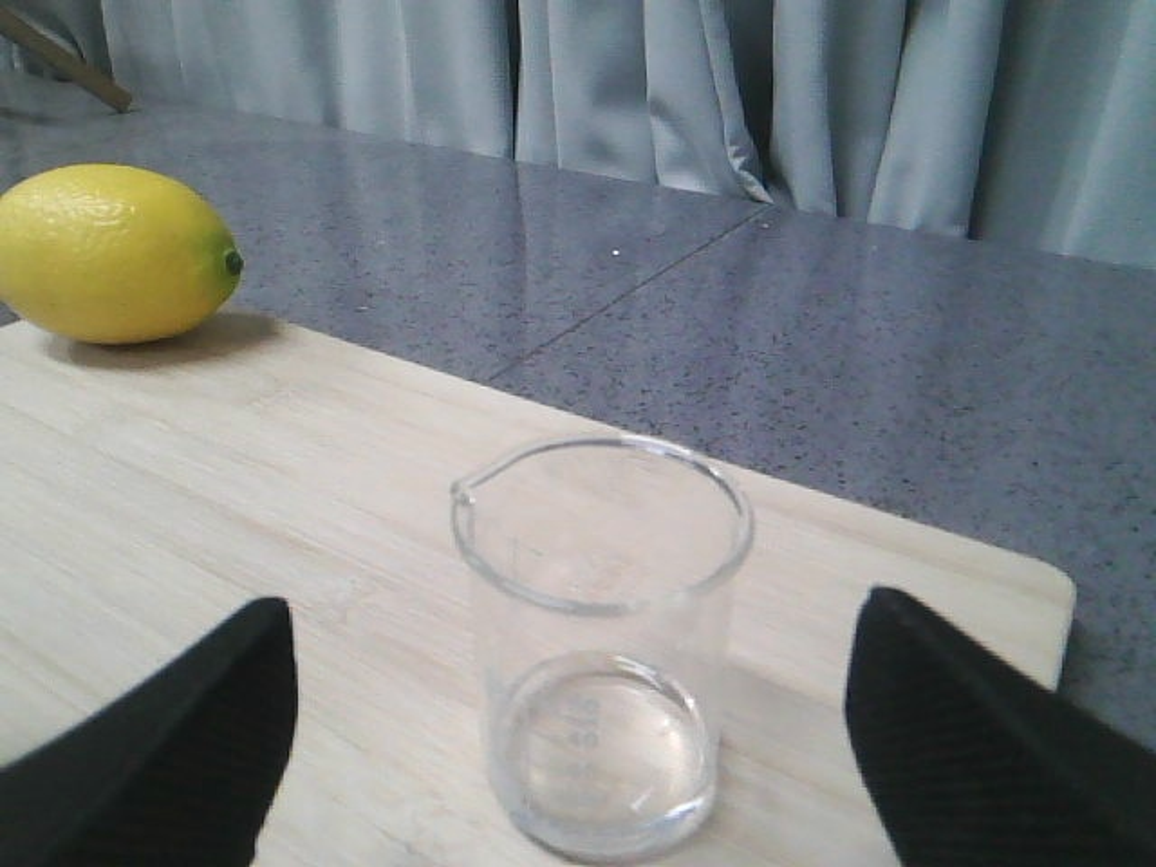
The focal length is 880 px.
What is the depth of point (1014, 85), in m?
0.48
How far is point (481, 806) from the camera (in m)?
0.16
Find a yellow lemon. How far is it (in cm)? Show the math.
Position in the image: (114, 253)
Endpoints: (121, 165), (121, 342)
Span in pixels = 342 - 165 = 177 px
True span: about 6.1 cm
Distance from the camera = focal length * true span / span in pixels = 880 * 6.1 / 177 = 30.3 cm
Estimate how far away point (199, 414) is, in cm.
28.9
